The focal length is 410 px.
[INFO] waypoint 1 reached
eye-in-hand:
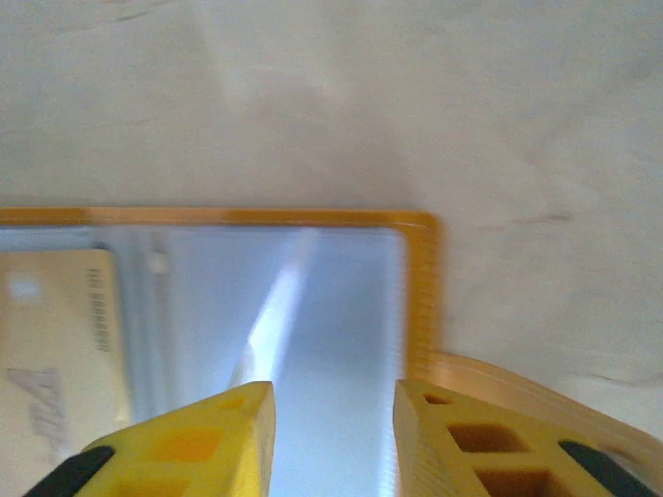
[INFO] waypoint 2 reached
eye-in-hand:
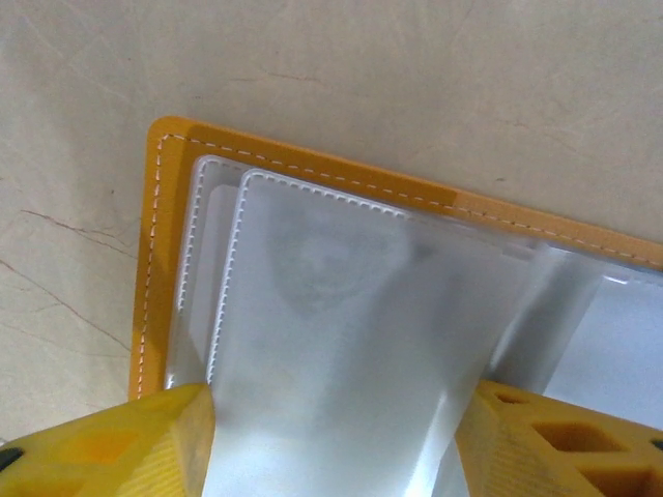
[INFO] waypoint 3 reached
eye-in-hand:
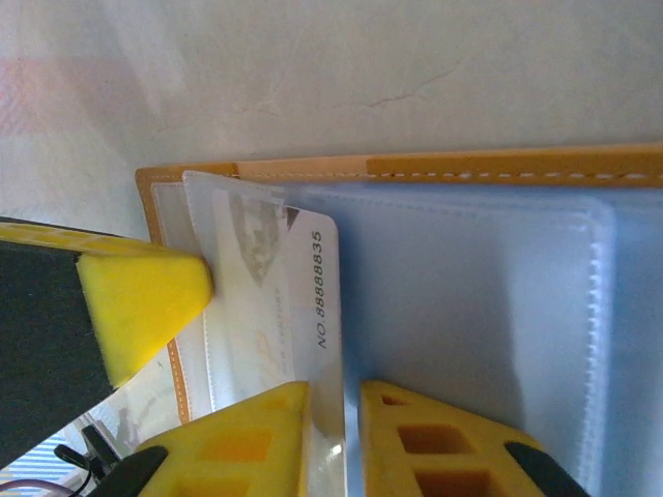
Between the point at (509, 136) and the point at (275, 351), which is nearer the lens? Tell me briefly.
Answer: The point at (509, 136), by the look of it.
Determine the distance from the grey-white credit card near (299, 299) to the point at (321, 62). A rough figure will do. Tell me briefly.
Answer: Just about 5 cm.
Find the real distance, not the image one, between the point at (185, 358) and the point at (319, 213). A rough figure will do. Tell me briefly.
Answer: The distance is about 12 cm.
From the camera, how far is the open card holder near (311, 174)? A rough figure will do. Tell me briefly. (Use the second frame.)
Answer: I'd say 8 cm.
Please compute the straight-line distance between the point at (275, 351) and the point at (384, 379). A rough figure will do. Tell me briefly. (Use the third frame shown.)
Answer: That's roughly 3 cm.
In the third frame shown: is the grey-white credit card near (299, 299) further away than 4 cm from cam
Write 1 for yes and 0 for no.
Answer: 1
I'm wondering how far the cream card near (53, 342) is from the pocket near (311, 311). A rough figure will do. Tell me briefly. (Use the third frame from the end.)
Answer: Looks like 8 cm.
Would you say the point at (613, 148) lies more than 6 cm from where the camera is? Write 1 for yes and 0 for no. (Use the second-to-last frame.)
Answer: 1
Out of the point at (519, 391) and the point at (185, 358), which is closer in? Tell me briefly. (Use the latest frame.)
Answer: The point at (519, 391) is closer to the camera.
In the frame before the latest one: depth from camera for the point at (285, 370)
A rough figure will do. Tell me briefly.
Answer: The point at (285, 370) sits about 9 cm away.
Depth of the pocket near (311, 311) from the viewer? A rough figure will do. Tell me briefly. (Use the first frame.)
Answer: The depth is 11 cm.
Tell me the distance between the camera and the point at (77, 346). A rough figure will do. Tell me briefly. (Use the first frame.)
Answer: 12 cm from the camera.
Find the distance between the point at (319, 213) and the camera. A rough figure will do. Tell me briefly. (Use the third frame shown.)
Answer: Estimated at 8 cm.
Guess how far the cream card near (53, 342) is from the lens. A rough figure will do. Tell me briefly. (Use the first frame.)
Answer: It's about 12 cm away.
